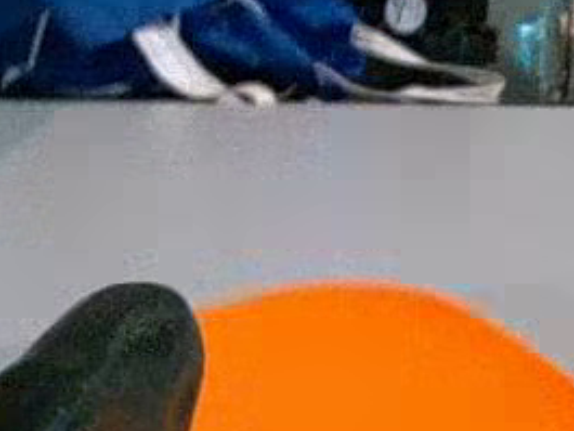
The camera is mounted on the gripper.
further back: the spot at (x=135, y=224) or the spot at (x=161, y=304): spot at (x=135, y=224)
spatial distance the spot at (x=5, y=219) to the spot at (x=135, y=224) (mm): 71
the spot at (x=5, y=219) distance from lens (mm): 499
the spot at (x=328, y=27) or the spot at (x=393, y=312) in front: spot at (x=393, y=312)
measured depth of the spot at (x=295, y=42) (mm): 910
